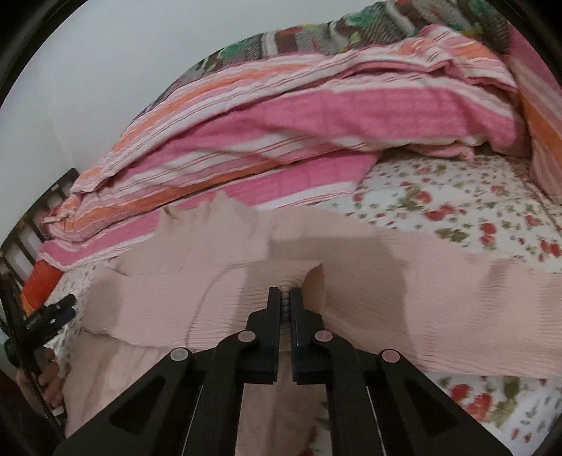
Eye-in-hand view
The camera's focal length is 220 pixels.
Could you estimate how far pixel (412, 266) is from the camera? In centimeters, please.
Around 15.0 centimeters.
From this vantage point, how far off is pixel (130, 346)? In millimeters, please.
Around 160 millimeters.
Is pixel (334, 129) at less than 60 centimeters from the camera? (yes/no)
Yes.
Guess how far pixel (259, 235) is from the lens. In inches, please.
Around 9.0 inches.
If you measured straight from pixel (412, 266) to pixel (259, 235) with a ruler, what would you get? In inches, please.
Around 6.0 inches.
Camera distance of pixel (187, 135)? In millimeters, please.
Around 284 millimeters.
